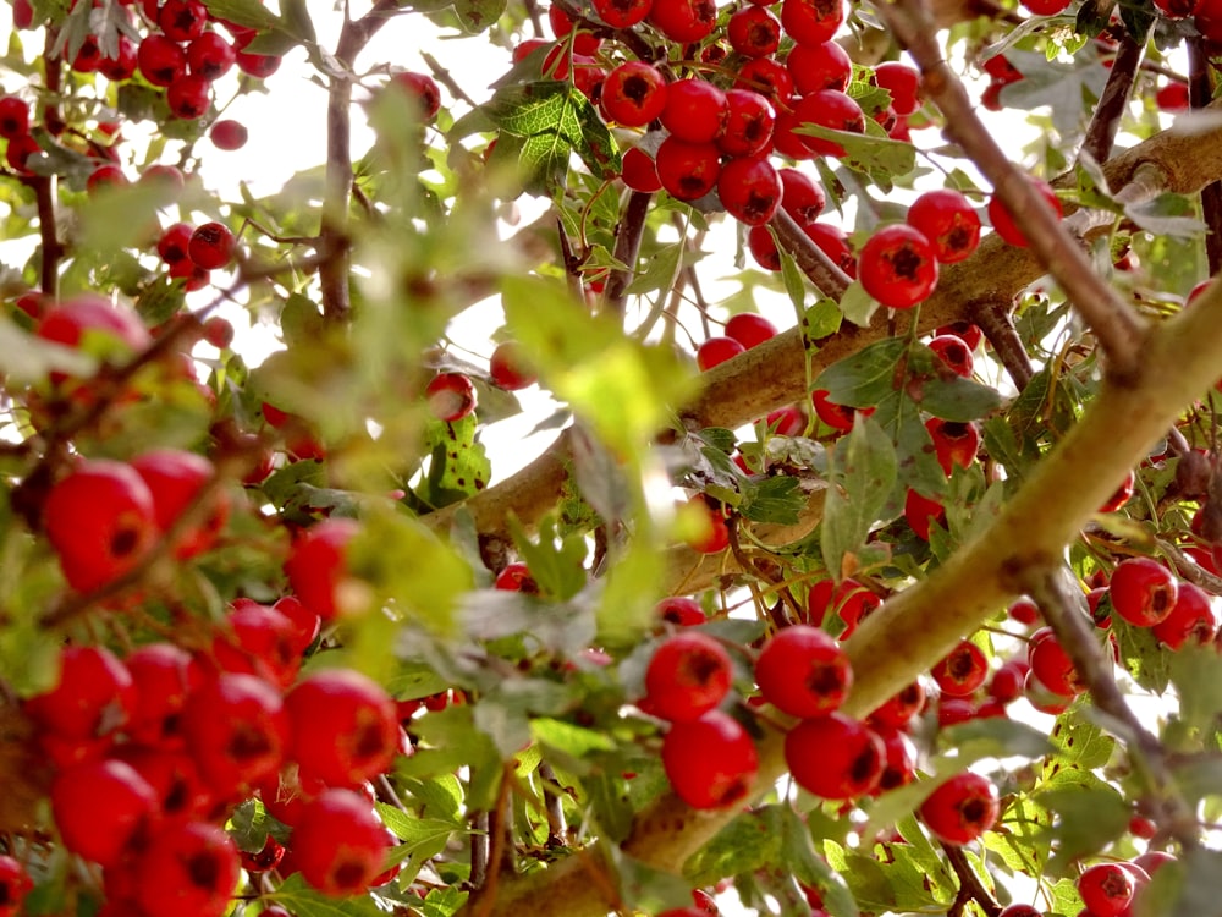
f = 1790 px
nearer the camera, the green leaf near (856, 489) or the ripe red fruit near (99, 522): ripe red fruit
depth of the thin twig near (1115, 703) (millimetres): 188
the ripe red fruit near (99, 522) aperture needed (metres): 0.011
